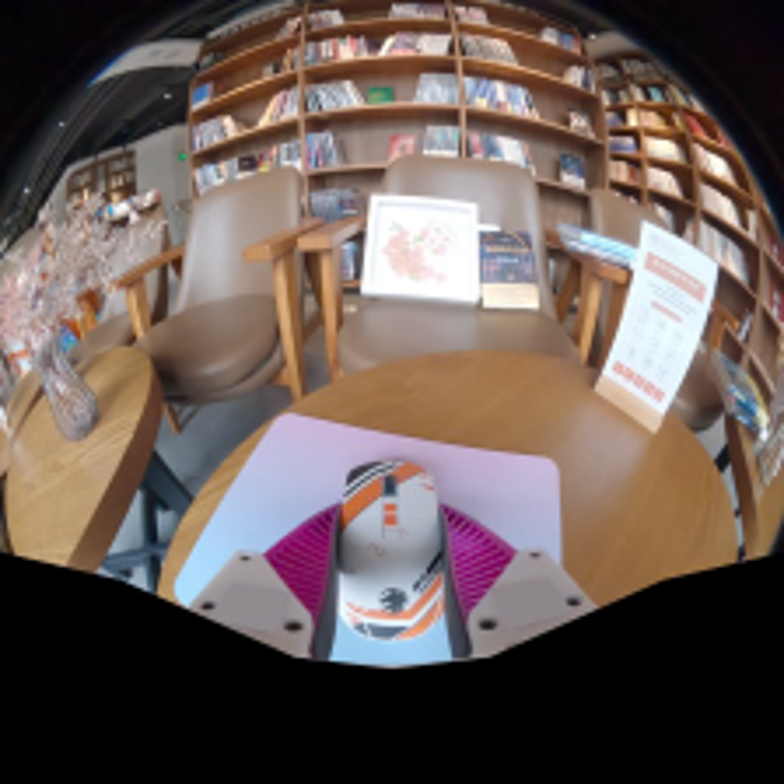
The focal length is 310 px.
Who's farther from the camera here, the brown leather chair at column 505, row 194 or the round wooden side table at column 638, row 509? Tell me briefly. Farther: the brown leather chair
